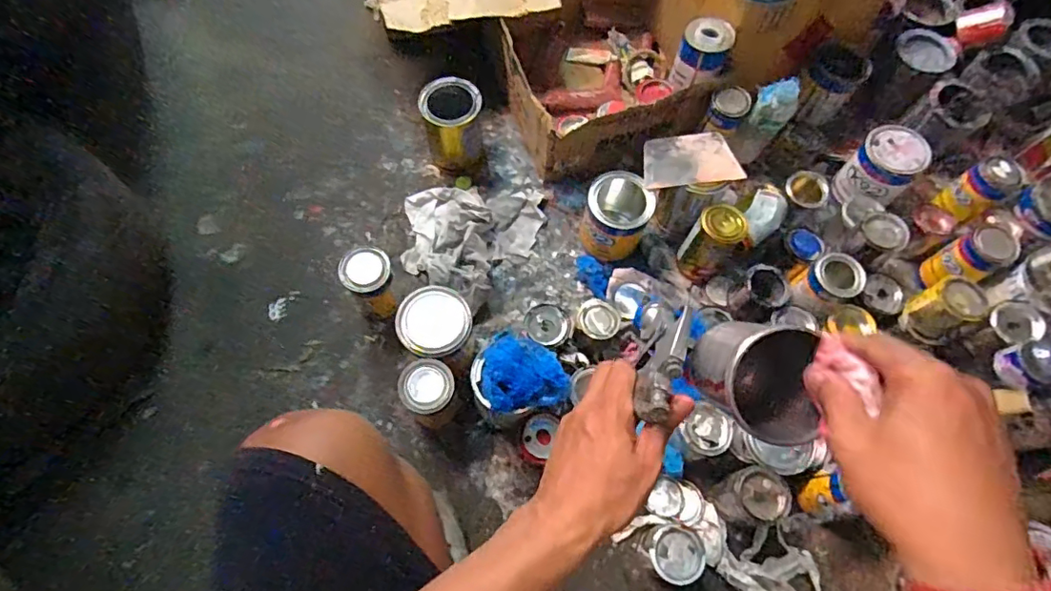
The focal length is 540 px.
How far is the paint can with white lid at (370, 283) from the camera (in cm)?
85.5
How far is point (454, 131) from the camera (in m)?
0.920
